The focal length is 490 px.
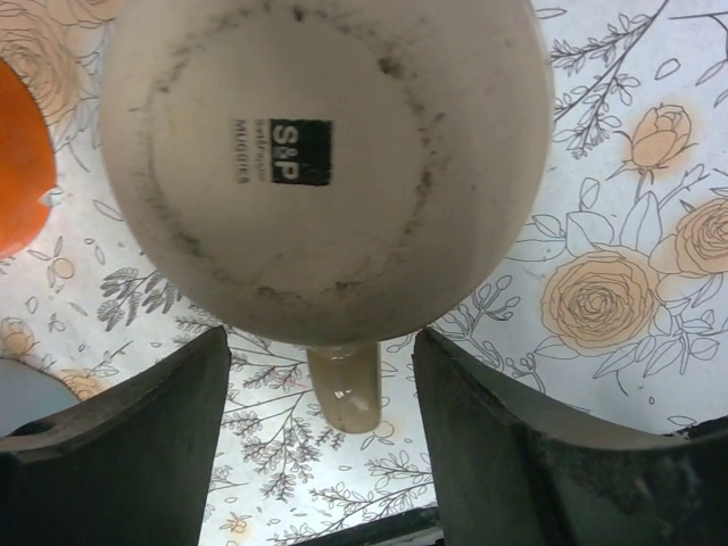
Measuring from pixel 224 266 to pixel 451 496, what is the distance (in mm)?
68

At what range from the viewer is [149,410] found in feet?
0.27

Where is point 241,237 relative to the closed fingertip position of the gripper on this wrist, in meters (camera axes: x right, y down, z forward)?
(-0.011, -0.027, -0.054)

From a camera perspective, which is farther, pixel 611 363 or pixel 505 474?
pixel 611 363

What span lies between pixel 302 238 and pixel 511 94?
0.144ft

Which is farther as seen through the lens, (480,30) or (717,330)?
(717,330)

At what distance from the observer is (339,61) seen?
83 millimetres

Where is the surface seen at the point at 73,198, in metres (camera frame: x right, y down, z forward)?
(-0.112, -0.029, 0.181)

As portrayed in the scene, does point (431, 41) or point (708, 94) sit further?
point (708, 94)

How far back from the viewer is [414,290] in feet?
0.32

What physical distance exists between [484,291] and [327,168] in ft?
0.36

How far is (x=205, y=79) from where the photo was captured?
8.5 cm

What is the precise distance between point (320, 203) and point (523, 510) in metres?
0.06

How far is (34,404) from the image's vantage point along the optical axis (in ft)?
0.65

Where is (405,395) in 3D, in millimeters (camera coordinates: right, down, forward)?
(16, 50, 201)

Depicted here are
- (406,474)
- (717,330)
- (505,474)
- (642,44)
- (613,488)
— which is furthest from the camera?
(406,474)

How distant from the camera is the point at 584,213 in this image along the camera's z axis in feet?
0.56

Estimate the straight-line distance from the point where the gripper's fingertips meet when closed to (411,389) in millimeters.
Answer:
66

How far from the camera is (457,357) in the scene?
11.5 cm

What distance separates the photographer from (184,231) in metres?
0.10

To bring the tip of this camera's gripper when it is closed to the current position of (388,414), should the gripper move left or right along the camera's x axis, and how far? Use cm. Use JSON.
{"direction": "right", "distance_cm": 2.3}

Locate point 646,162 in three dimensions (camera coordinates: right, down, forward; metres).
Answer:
(0.089, -0.035, 0.163)

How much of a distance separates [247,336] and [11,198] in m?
0.10

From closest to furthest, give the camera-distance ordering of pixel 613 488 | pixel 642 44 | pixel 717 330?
pixel 613 488 < pixel 642 44 < pixel 717 330

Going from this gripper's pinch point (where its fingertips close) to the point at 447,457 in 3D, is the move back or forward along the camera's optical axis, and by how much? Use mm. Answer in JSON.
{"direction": "back", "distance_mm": 40}

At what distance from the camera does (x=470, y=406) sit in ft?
0.30
